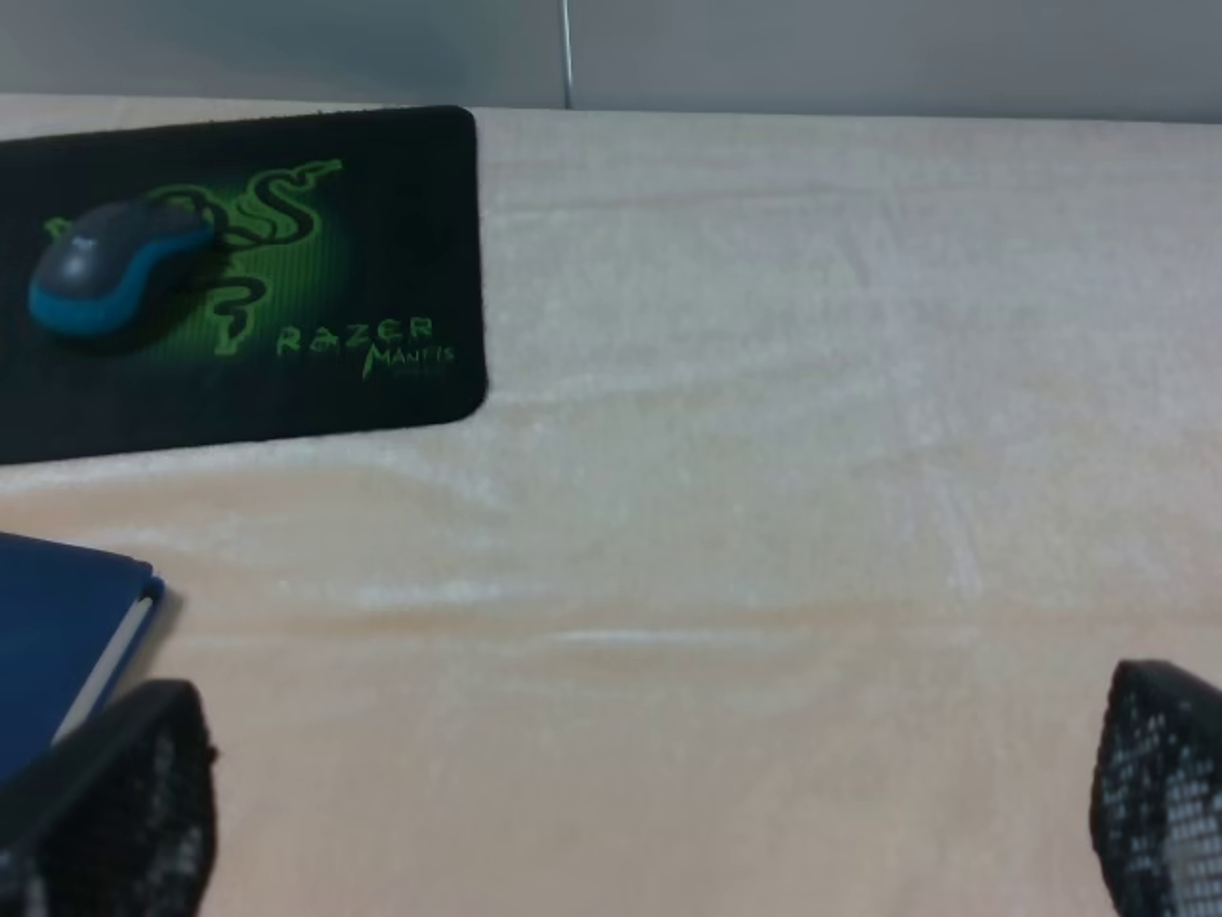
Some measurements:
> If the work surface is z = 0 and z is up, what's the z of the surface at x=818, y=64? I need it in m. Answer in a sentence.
Measured up from the work surface, the surface at x=818, y=64 is at 0.033 m.
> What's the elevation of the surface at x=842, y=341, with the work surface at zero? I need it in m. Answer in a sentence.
The surface at x=842, y=341 is 0.000 m above the work surface.
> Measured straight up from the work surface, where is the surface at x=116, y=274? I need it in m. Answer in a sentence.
Measured up from the work surface, the surface at x=116, y=274 is at 0.039 m.
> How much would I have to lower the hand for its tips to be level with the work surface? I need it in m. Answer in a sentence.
The tool tip's height over the work surface is 0.250 m.
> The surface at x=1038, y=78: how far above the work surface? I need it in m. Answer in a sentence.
Measured up from the work surface, the surface at x=1038, y=78 is at 0.025 m.
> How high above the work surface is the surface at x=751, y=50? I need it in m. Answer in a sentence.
Relative to the work surface, the height of the surface at x=751, y=50 is 0.041 m.
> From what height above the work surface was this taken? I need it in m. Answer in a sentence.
The camera is 0.361 m above the work surface.
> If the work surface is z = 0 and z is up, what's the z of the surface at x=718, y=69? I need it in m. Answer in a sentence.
The surface at x=718, y=69 is 0.030 m above the work surface.
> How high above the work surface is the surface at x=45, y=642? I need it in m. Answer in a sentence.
Relative to the work surface, the height of the surface at x=45, y=642 is 0.015 m.
